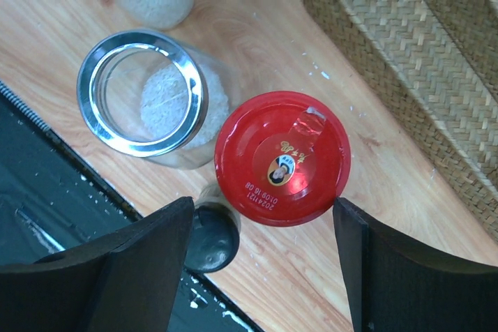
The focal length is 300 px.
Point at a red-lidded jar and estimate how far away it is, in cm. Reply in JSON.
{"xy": [282, 148], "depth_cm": 14.0}
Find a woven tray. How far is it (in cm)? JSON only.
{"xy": [452, 99], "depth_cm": 27.7}
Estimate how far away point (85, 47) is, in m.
0.254
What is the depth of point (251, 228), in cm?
28.6
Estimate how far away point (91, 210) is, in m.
0.274
